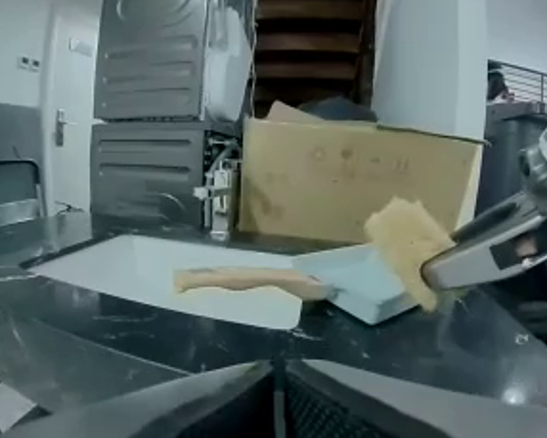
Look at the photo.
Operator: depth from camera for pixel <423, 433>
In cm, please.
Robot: 5.5 centimetres
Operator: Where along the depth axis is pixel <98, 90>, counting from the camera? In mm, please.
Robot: 978 millimetres
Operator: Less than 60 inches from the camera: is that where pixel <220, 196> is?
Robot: Yes
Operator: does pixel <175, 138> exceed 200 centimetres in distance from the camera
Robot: No
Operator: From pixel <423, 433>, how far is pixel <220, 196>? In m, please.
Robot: 0.579 metres
